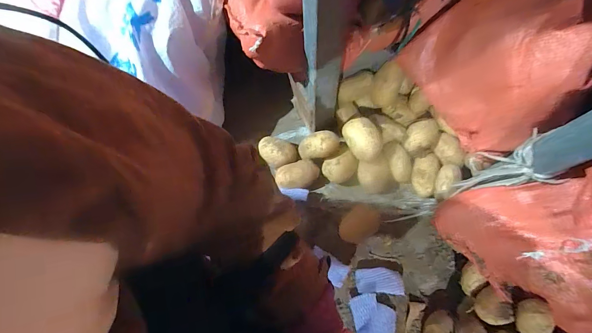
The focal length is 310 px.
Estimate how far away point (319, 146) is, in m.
0.683
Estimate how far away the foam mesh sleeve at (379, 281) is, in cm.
65.1
